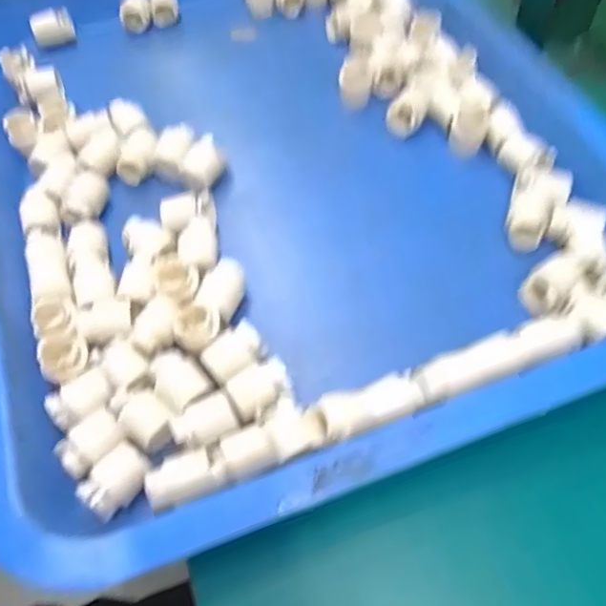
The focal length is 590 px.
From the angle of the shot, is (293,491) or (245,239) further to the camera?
(245,239)

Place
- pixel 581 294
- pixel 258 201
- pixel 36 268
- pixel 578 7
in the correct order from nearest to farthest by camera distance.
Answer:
1. pixel 581 294
2. pixel 36 268
3. pixel 258 201
4. pixel 578 7

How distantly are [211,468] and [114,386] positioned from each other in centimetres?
6.0

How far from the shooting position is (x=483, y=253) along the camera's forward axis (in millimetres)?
315

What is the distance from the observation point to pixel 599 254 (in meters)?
0.289

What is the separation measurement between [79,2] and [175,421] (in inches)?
14.28

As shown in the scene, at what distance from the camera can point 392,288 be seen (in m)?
0.317

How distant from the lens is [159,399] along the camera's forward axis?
26.3 cm

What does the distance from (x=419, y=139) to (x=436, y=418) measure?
196mm

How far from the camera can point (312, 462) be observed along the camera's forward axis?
0.746 ft

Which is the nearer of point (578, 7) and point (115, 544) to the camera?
point (115, 544)

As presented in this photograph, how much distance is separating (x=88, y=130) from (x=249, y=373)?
20.0cm

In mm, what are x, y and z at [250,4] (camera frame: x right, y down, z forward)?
(-39, -223, 445)

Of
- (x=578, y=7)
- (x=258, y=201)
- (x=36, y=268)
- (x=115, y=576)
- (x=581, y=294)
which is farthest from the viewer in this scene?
(x=578, y=7)

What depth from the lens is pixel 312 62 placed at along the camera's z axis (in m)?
0.421

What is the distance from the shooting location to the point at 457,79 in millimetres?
375

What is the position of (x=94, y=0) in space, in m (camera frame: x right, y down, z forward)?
(-0.159, -0.231, 0.460)

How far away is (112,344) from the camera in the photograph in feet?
0.918

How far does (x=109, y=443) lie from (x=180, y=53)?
0.318 m

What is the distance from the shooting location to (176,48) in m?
0.455

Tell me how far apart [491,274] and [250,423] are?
0.150 m

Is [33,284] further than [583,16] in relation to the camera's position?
No

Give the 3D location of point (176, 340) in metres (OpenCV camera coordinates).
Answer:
(-0.058, 0.017, 0.274)
